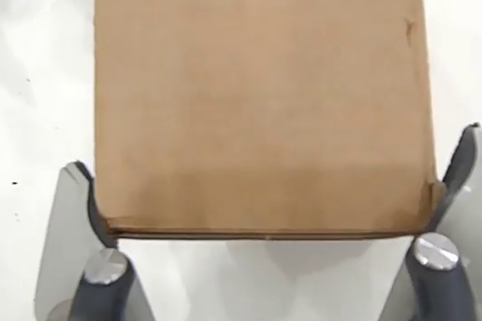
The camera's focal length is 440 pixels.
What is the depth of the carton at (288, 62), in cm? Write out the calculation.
Physical span ≈ 7.8 cm
Endpoints: (94, 74), (428, 55)
Apparent span = √((428 - 94)² + (74 - 55)²) = 335 px
Depth = focal length × physical span / apparent span = 440 × 7.8 / 335 = 10.2 cm
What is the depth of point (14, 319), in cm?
19.4
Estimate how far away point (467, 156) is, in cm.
9.6
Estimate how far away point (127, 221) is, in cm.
10.2
